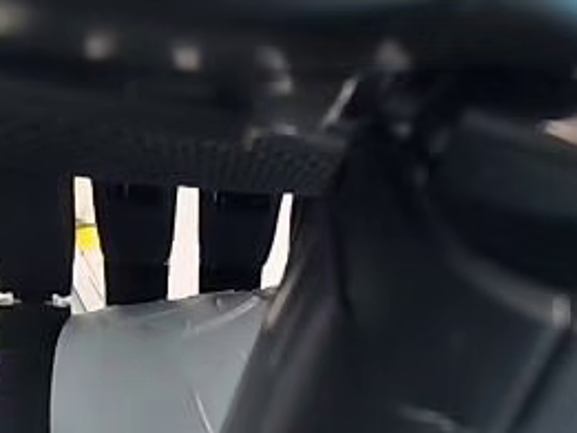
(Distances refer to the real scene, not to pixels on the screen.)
[request] Let me check the distance from the spot at pixel (65, 425) to the spot at pixel (326, 398).
[reply] approximately 6.3 centimeters
[request] Is the spot at pixel (237, 180) more distant from the camera than 20 centimeters? Reply YES or NO.
[reply] NO
[request] Say the depth of the spot at pixel (65, 425).
[reply] approximately 9.8 centimeters
[request] Work out whether the spot at pixel (175, 104) or the spot at pixel (3, 365) is the more distant one.
[reply] the spot at pixel (3, 365)
[request] Let me know the depth of the spot at pixel (350, 146).
[reply] approximately 5.8 centimeters
[request] what's the real distance the spot at pixel (237, 180) to the spot at pixel (3, 365)
[reply] approximately 6.8 centimeters
